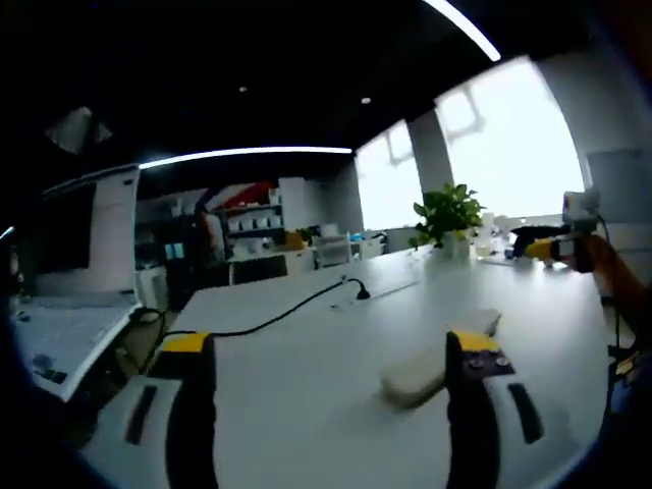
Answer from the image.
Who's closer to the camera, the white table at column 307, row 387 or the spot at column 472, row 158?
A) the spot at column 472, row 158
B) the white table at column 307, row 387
B
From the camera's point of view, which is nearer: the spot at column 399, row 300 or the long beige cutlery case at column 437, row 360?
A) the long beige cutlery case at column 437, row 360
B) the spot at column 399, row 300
A
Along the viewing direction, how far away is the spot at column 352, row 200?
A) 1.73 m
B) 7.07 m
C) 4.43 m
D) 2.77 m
C
